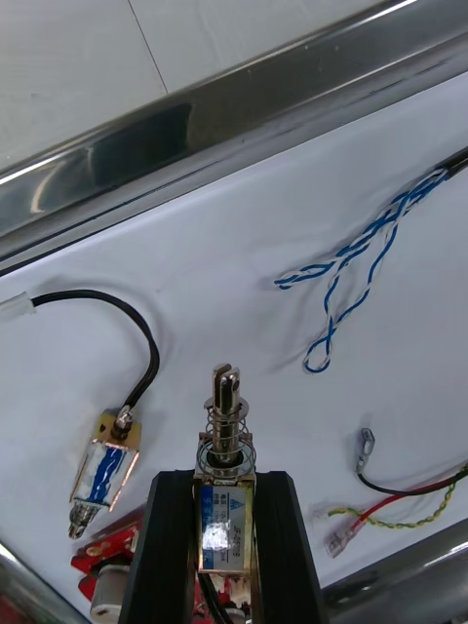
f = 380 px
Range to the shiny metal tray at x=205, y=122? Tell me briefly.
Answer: Somewhere near 8.0cm.
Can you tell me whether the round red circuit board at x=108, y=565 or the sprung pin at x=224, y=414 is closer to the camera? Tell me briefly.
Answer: I'd say the sprung pin.
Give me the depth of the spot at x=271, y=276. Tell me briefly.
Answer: About 12.8cm from the camera.
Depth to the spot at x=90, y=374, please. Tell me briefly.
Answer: Roughly 12.8cm from the viewpoint.
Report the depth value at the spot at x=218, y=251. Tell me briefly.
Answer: The depth is 12.1cm.
